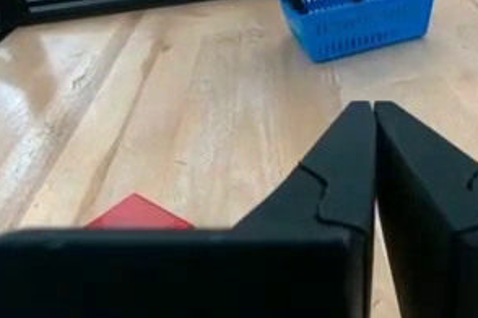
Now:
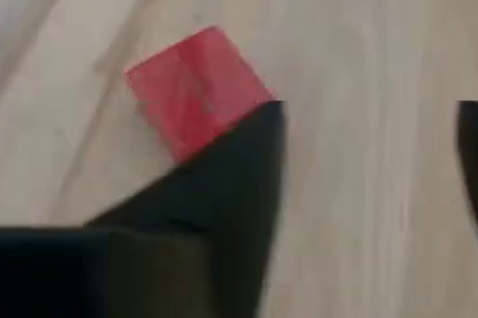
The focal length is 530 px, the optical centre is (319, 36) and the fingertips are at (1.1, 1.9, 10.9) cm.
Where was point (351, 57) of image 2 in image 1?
[241, 193]
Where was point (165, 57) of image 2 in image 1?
[100, 217]
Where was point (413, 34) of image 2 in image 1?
[282, 168]
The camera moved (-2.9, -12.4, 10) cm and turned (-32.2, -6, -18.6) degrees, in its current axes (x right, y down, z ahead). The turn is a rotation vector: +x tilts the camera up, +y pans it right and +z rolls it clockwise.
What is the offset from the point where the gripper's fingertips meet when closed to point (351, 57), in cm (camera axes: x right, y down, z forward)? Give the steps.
In image 1: (241, 193)
Lens distortion: small
Without the rotation = (241, 193) rotated by (32.2, 6, 18.6) degrees = (301, -132)
Parallax in y = -132 - 57 = -189 px
Pixels from centre = -132 - 36 = -168 px
Depth = (focal length · move down - pixels from centre · move ahead) / parallax = (530 · (-12.4) - (-168) · 10) / (-189) = (-6572 - (-1680)) / (-189) = -4892 / (-189) = 25.9 cm
Right of the camera = (x - centre x) · depth / focal length = (351 - 319) · 25.9 / 530 = 1.6 cm
Down from the camera = (y - centre y) · depth / focal length = (57 - 36) · 25.9 / 530 = 1.0 cm
From the fingertips = (right, down, depth) - fingertips = (1.6, 1.0, 25.9) - (1.1, 1.9, 10.9) = (0.5, -0.9, 15.0) cm
If I closed now, would that point be between the fingertips? no
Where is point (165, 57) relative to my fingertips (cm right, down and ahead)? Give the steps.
In image 1: (100, 217)
Lens distortion: small
Without the rotation = (100, 217) rotated by (32.2, 6, 18.6) degrees = (166, -154)
Parallax in y = -154 - 57 = -211 px
Pixels from centre = -154 - 36 = -190 px
Depth = (focal length · move down - pixels from centre · move ahead) / parallax = (530 · (-12.4) - (-190) · 10) / (-211) = (-6572 - (-1900)) / (-211) = -4672 / (-211) = 22.1 cm
Right of the camera = (x - centre x) · depth / focal length = (165 - 319) · 22.1 / 530 = -6.4 cm
Down from the camera = (y - centre y) · depth / focal length = (57 - 36) · 22.1 / 530 = 0.9 cm
From the fingertips = (right, down, depth) - fingertips = (-6.4, 0.9, 22.1) - (1.1, 1.9, 10.9) = (-7.5, -1.0, 11.2) cm
If I closed now, would that point be between the fingertips? no
